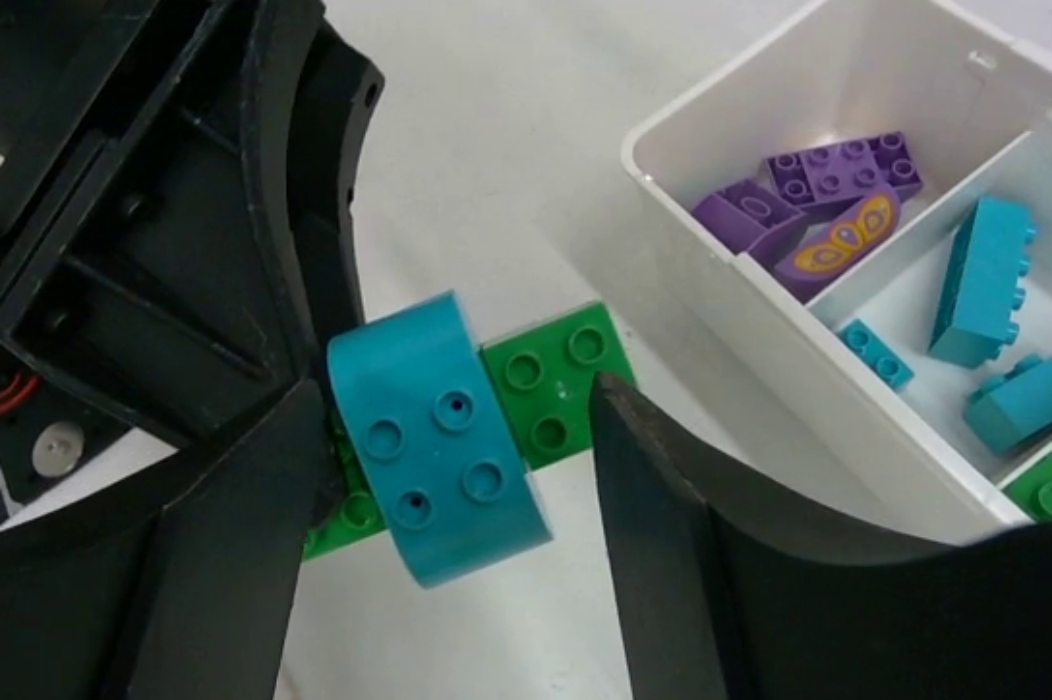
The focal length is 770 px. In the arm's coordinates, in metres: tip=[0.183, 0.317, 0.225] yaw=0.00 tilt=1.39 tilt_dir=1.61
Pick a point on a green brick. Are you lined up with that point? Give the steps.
Green brick: at (544, 366)
Going straight down, the gripper lands at: (460, 400)
Error right in the image ≈ 0.016 m
Error up in the image ≈ 0.010 m
Image right, in the arm's axes = (cos(yaw), sin(yaw)) = (cos(0.00), sin(0.00)) = (1.000, 0.000)
Image up, in the arm's axes = (-sin(yaw), cos(yaw)) = (0.000, 1.000)
Move = error right × image right + error up × image up = 0.016 × (1.000, 0.000) + 0.010 × (0.000, 1.000) = (0.016, 0.010) m
Target = tip + move = (0.183, 0.317) + (0.016, 0.010) = (0.199, 0.327) m
Distance to move = √(0.016² + 0.010²) = 0.019 m
Lined up (within 0.02 m)? 0.019 < 0.02, so yes
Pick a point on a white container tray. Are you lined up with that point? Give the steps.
White container tray: at (878, 57)
Going straight down, the gripper lands at: (460, 400)
Error right in the image ≈ 0.157 m
Error up in the image ≈ 0.199 m
Image right, in the arm's axes = (cos(yaw), sin(yaw)) = (cos(0.00), sin(0.00)) = (1.000, 0.000)
Image up, in the arm's axes = (-sin(yaw), cos(yaw)) = (0.000, 1.000)
Move = error right × image right + error up × image up = 0.157 × (1.000, 0.000) + 0.199 × (0.000, 1.000) = (0.157, 0.199) m
Target = tip + move = (0.183, 0.317) + (0.157, 0.199) = (0.340, 0.516) m
Distance to move = √(0.157² + 0.199²) = 0.253 m
Lined up (within 0.02 m)? 0.253 ≥ 0.02, so no
